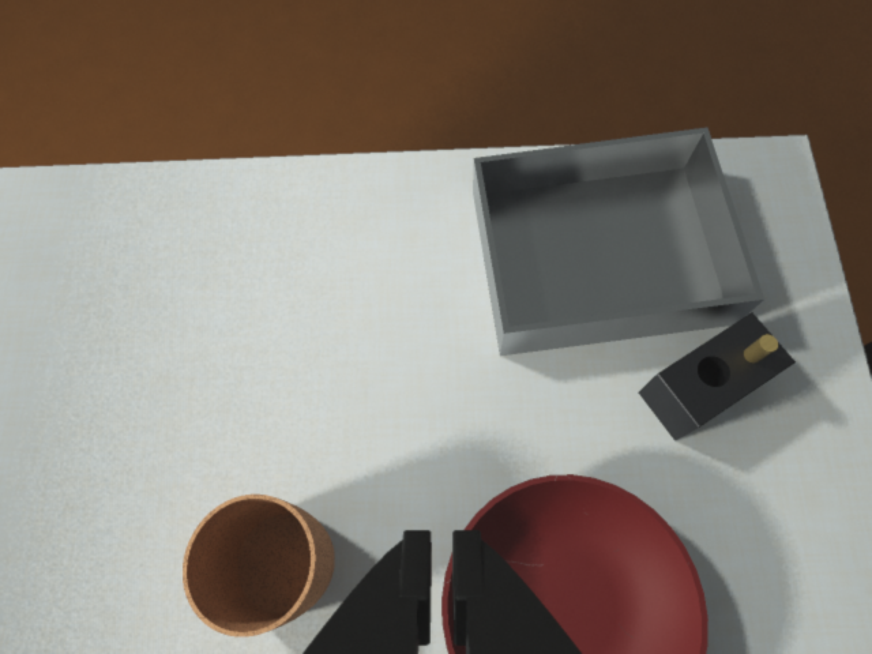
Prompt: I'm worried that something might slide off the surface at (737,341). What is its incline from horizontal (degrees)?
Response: 1

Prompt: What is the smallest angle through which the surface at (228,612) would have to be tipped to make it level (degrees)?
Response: 88

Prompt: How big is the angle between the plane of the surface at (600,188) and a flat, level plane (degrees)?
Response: 0

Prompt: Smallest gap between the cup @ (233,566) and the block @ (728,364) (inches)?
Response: 7.5

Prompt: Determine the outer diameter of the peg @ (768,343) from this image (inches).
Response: 0.4

